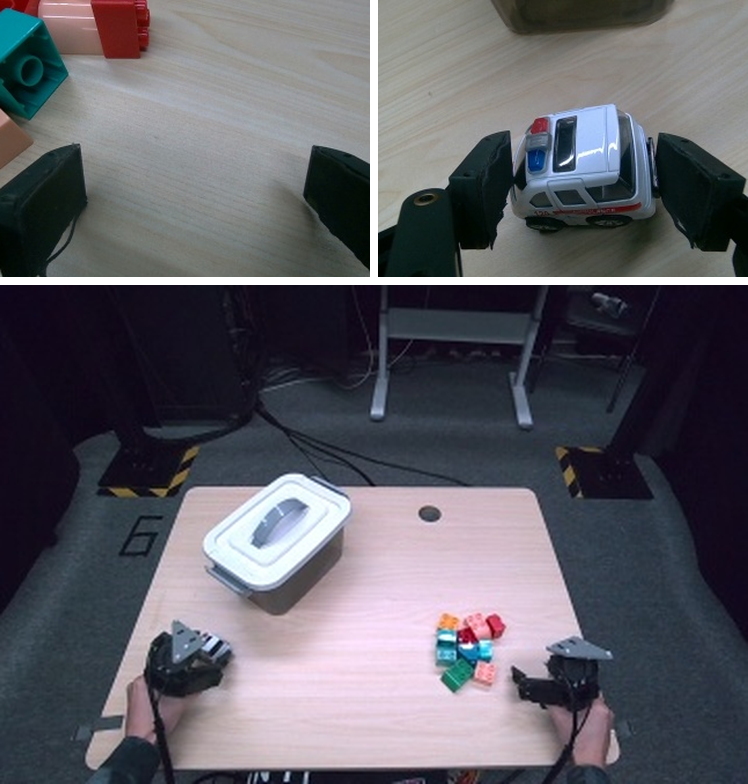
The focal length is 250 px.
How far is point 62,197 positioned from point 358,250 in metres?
0.08

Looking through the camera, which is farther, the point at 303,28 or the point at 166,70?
the point at 303,28

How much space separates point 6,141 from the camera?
0.10 meters

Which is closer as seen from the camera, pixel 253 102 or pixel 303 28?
pixel 253 102

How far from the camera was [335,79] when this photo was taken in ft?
0.45

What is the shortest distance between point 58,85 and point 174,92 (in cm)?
5.8

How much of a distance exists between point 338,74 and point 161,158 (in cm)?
10.7

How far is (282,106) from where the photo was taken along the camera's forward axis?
12.7cm

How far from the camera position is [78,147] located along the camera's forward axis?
78 mm

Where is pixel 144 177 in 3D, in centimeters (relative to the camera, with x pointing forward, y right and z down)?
(10.5, -1.7, 1.6)

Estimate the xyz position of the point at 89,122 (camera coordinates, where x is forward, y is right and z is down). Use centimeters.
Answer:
(11.5, -4.4, -0.8)

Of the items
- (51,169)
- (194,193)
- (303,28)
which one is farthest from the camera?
(303,28)

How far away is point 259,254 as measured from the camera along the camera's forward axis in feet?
0.31

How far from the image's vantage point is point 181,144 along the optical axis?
0.11 meters

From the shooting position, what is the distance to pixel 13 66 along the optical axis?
0.325ft

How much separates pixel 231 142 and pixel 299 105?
0.140ft

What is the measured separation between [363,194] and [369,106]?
84mm

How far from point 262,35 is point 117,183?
119 millimetres

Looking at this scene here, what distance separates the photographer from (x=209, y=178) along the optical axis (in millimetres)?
106

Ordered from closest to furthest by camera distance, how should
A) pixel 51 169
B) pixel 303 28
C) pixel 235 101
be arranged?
1. pixel 51 169
2. pixel 235 101
3. pixel 303 28

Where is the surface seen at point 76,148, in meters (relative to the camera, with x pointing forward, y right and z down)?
(0.076, -0.034, 0.003)

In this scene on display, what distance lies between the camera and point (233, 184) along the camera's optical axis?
0.11 meters

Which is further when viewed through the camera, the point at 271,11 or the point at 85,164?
the point at 271,11
